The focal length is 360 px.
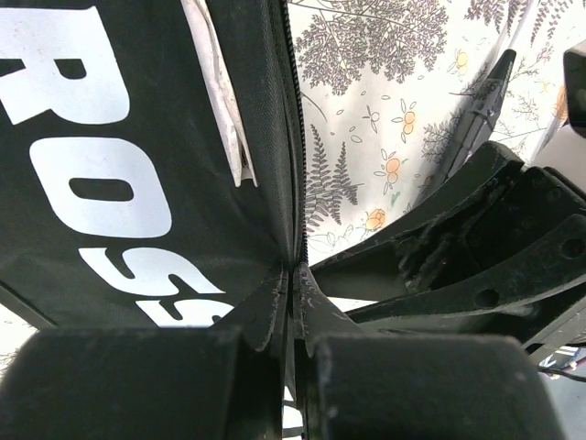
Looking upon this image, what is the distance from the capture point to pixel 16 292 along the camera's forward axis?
19.5cm

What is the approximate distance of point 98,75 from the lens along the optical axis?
168 mm

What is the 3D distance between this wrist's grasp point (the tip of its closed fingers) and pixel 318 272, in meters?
0.038

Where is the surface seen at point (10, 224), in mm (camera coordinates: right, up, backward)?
(-146, 0, -182)

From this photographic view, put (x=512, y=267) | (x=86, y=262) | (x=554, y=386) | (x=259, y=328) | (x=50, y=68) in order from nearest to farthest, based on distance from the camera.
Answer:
1. (x=259, y=328)
2. (x=512, y=267)
3. (x=50, y=68)
4. (x=86, y=262)
5. (x=554, y=386)

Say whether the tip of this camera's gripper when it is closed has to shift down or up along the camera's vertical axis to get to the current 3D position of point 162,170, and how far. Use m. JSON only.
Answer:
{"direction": "up", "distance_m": 0.047}

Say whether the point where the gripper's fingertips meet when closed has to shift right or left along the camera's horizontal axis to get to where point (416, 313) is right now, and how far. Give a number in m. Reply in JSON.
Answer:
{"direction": "right", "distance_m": 0.052}

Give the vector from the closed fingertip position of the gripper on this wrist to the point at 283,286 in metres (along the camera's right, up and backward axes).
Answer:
(-0.002, 0.000, 0.037)

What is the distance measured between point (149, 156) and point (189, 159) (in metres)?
0.021

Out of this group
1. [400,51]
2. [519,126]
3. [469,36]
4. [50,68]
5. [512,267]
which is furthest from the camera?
[519,126]

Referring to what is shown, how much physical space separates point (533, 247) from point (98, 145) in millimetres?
201

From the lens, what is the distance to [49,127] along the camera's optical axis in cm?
17.1

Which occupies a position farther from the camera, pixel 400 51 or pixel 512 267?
pixel 400 51

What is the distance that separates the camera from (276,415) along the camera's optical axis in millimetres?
69

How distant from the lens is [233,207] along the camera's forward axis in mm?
199

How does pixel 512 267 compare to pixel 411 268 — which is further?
pixel 411 268

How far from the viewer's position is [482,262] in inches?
6.66

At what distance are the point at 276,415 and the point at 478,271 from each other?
13.6cm

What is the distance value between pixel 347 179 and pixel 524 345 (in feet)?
0.497

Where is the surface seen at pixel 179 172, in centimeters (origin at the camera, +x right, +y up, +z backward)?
(-6.2, 2.7, -19.2)

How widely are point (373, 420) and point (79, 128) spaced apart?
195 mm

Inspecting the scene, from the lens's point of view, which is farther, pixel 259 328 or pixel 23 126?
pixel 23 126

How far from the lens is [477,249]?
17.2 cm

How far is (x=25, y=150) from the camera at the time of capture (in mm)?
171

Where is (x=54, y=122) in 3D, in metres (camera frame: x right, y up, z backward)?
(-0.116, 0.049, -0.171)

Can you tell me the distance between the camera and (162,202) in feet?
0.651

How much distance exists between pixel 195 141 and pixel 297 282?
0.105 metres
